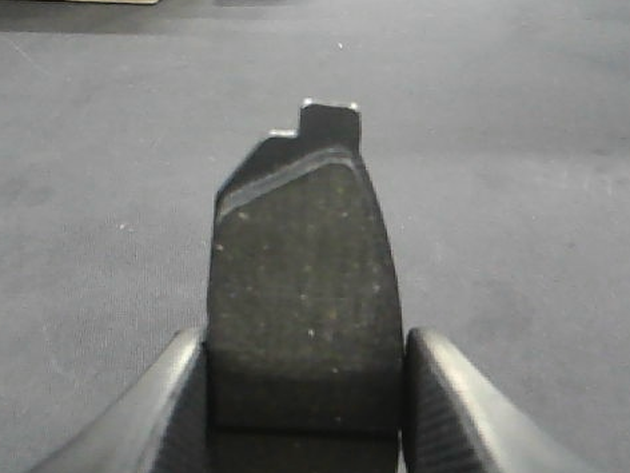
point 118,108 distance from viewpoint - 74 cm.
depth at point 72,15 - 97 cm.
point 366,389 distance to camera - 12 cm.
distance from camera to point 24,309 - 49 cm.
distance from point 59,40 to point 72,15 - 10 cm.
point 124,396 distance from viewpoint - 9 cm.
